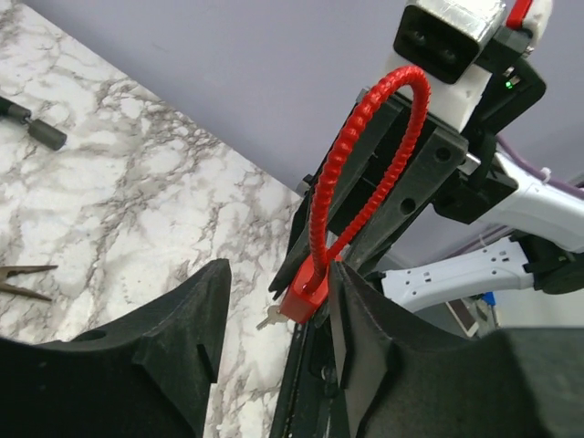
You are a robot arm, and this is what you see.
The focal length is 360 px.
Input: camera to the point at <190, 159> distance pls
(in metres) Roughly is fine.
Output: 0.67
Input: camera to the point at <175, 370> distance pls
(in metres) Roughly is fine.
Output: 0.08
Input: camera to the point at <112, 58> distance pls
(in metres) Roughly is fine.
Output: 0.69
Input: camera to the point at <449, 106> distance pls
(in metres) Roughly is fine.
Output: 0.20
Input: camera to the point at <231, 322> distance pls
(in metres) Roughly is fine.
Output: 0.54
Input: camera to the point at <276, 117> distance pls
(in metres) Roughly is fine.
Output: 0.72
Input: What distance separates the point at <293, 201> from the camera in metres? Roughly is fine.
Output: 0.78
